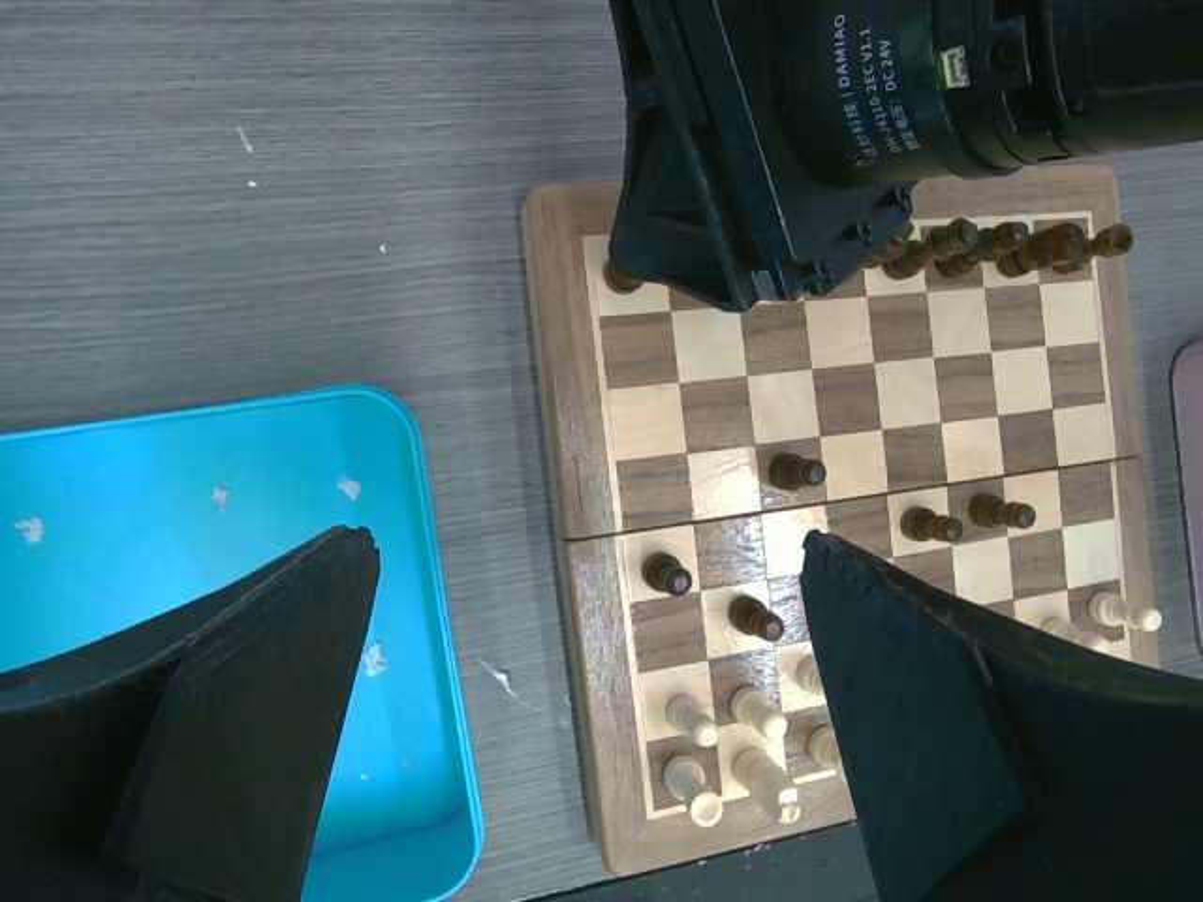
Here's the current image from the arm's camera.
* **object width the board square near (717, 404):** 1 inch
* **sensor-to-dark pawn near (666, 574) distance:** 11 inches
